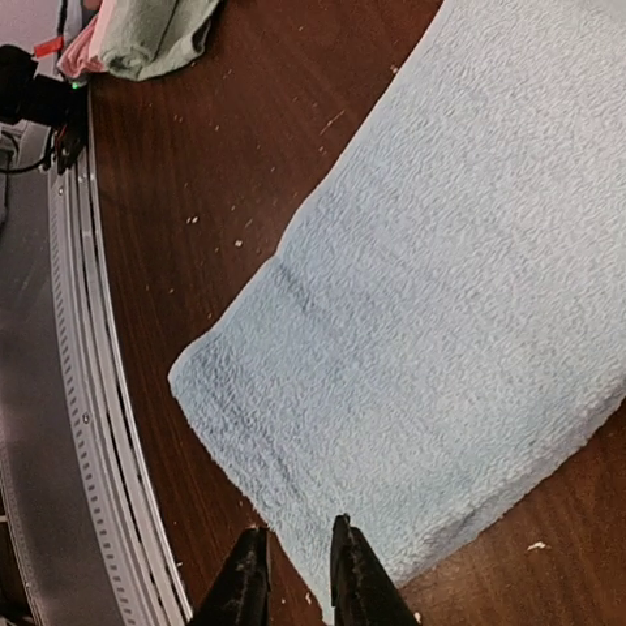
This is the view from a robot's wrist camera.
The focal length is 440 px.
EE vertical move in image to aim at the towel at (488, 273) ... up
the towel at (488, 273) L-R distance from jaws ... 7.0 centimeters right
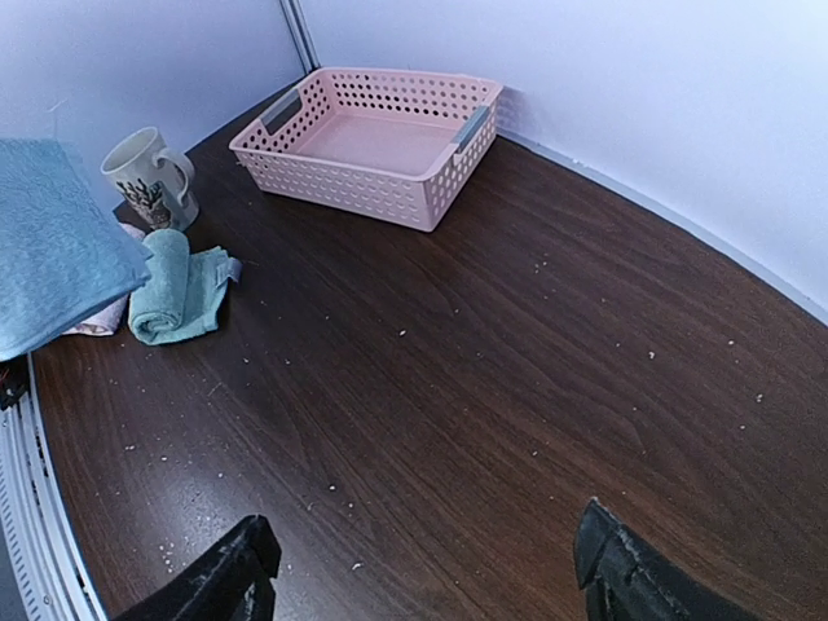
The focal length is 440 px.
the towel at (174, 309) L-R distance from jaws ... 26.7 centimeters left
